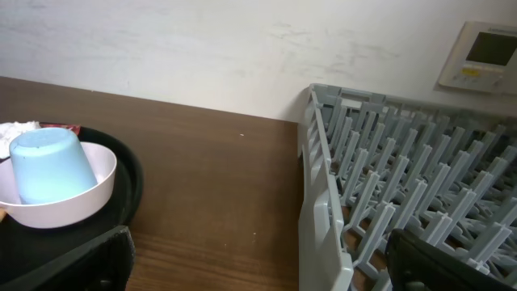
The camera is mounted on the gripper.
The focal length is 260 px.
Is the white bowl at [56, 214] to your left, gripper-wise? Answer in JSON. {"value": true}
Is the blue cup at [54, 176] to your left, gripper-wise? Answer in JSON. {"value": true}
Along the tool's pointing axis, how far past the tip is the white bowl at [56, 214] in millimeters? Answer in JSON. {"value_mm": 139}
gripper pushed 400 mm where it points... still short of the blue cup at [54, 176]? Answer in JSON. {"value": false}
